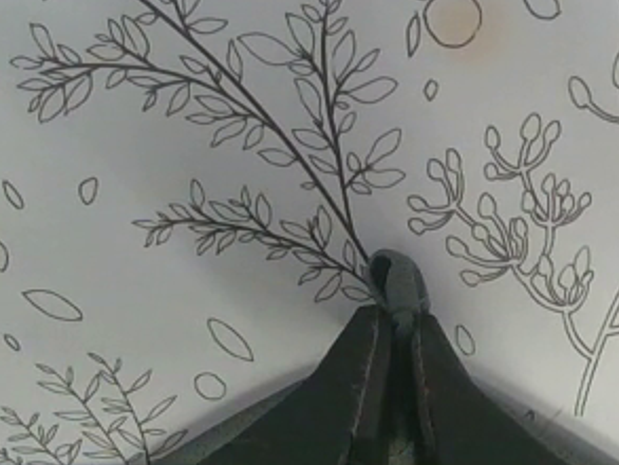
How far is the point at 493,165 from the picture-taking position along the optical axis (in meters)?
0.14

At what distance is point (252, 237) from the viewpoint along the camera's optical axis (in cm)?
14.5

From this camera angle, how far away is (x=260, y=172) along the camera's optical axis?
14.0 cm

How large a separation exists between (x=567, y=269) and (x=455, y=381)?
4.8 cm

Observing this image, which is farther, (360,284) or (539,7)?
(360,284)

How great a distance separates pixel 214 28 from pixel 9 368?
3.01 inches

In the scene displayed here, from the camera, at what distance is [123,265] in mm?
150

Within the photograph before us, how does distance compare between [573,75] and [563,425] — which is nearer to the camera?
[573,75]

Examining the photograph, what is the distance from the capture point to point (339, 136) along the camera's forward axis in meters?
0.14

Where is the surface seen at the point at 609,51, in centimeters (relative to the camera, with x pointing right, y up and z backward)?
(4.7, 2.9, -12.6)

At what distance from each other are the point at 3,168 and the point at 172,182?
0.03 meters

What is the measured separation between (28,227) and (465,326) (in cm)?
7.9

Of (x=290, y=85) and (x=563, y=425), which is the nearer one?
(x=290, y=85)

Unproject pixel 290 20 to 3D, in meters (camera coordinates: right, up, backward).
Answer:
(-0.003, 0.033, -0.129)

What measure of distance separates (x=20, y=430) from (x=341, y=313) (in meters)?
0.07

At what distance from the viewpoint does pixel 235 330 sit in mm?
154

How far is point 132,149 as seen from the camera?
0.459ft

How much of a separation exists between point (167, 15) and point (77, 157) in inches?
1.14

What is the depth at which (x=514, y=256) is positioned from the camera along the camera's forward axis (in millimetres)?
143

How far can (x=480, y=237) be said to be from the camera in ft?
0.47

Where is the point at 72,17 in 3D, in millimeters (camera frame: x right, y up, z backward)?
(-36, 33, -131)
